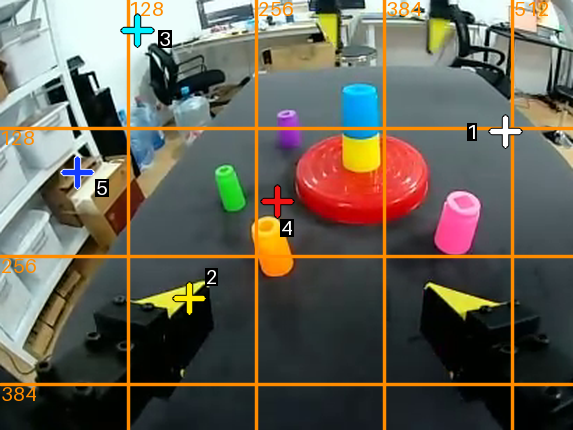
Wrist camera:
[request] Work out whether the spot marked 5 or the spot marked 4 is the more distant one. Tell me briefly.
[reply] The spot marked 5 is further.
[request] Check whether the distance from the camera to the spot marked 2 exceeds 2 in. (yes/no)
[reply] yes
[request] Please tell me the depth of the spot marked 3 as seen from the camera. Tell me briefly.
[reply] Close to 79.3 in.
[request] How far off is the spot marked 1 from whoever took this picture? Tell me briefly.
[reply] Estimated at 16.6 in.
